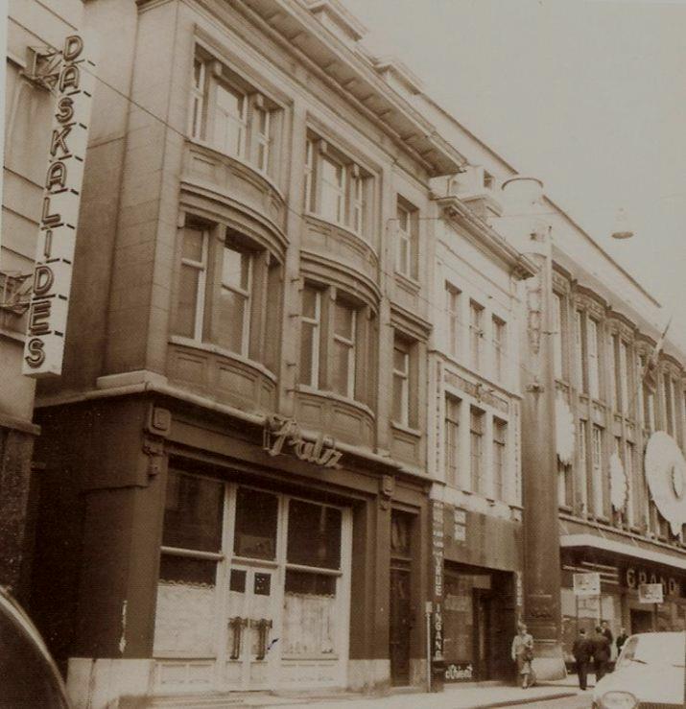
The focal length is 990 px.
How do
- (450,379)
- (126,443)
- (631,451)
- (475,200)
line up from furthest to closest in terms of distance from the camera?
1. (631,451)
2. (475,200)
3. (450,379)
4. (126,443)

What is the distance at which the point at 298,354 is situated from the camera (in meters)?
19.0

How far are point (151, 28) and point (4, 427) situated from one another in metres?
8.08

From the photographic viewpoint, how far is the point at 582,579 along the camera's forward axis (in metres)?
24.1

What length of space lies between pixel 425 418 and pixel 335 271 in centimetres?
505

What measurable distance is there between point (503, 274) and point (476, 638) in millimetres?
10194

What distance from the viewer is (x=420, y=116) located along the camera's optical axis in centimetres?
2330

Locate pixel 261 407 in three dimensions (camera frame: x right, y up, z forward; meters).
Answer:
(-1.44, -0.93, 17.59)

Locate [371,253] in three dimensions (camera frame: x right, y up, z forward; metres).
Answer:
(0.63, 2.19, 21.59)

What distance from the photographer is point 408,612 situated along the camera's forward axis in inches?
860

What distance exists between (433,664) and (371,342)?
7209mm

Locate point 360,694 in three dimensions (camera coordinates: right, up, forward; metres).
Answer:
(0.34, -6.65, 19.47)

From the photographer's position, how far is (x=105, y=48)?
18.1 metres

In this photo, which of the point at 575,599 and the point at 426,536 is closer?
the point at 426,536

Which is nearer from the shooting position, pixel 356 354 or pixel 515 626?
pixel 356 354

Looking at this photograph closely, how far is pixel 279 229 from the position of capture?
18500 mm

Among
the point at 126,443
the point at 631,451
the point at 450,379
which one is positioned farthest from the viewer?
the point at 631,451

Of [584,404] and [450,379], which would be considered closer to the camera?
[450,379]

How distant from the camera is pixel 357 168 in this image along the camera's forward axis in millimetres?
22031

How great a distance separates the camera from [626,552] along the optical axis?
3059 cm

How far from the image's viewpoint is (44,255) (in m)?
13.3

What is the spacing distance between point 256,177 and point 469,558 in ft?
37.3

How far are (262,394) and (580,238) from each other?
21438 millimetres
